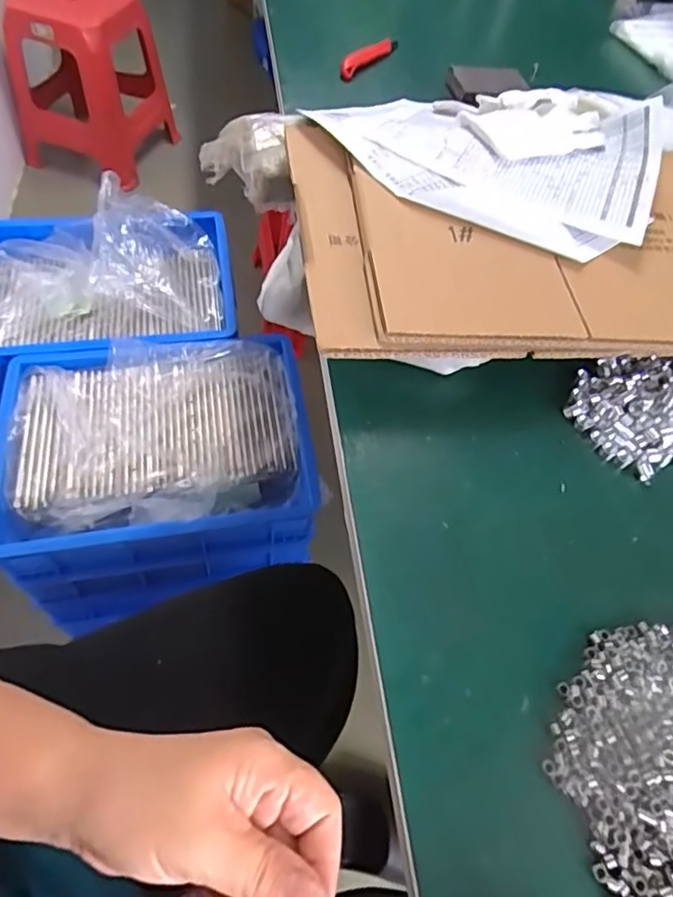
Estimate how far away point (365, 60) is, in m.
0.769
